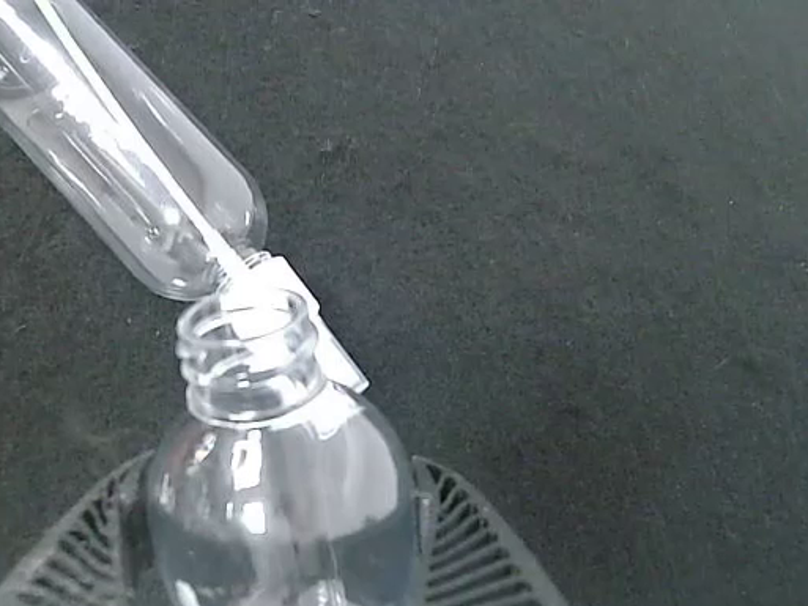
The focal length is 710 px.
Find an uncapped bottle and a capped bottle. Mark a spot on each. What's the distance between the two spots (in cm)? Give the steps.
Uncapped bottle: at (279, 598), depth ~ 11.4 cm
Capped bottle: at (112, 142), depth ~ 19.0 cm
Gap across the image ~ 10.8 cm
Depth gap = 19.0 - 11.4 = 7.6 cm
Distance = sqrt(gap across the image**2 + depth gap**2) = sqrt(10.8**2 + 7.6**2) = 13.2 cm
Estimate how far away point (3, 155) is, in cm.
21.2
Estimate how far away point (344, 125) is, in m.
0.230
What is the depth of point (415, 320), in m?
0.206
